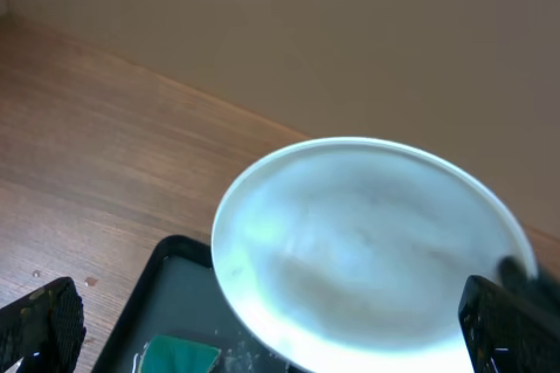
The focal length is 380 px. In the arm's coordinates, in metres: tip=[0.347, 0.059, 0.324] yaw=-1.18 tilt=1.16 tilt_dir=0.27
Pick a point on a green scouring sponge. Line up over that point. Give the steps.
Green scouring sponge: pixel (173, 354)
Spot straight below the gripper: below the image
Gap right in the image ≈ -0.012 m
Gap up in the image ≈ 0.050 m
Image right, in the arm's axes = (cos(yaw), sin(yaw)) = (cos(-1.18), sin(-1.18)) = (0.381, -0.925)
Image up, in the arm's axes = (-sin(yaw), cos(yaw)) = (0.925, 0.381)
Move = gap right · image right + gap up · image up = -0.012 · (0.381, -0.925) + 0.050 · (0.925, 0.381) = (0.042, 0.030) m
Goal = tip + move = (0.347, 0.059) + (0.042, 0.030) = (0.389, 0.089) m
Distance to move = √(0.042² + 0.030²) = 0.052 m
Lined up to begin with (within 0.02 m)? 0.052 ≥ 0.02, so no
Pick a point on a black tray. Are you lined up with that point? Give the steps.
Black tray: pixel (175, 306)
Spot straight below the gripper: below the image
Gap right in the image ≈ -0.016 m
Gap up in the image ≈ 0.104 m
Image right, in the arm's axes = (cos(yaw), sin(yaw)) = (cos(-1.18), sin(-1.18)) = (0.381, -0.925)
Image up, in the arm's axes = (-sin(yaw), cos(yaw)) = (0.925, 0.381)
Move = gap right · image right + gap up · image up = -0.016 · (0.381, -0.925) + 0.104 · (0.925, 0.381) = (0.090, 0.054) m
Goal = tip + move = (0.347, 0.059) + (0.090, 0.054) = (0.437, 0.113) m
Distance to move = √(0.090² + 0.054²) = 0.105 m
Lined up (within 0.02 m)? 0.105 ≥ 0.02, so no
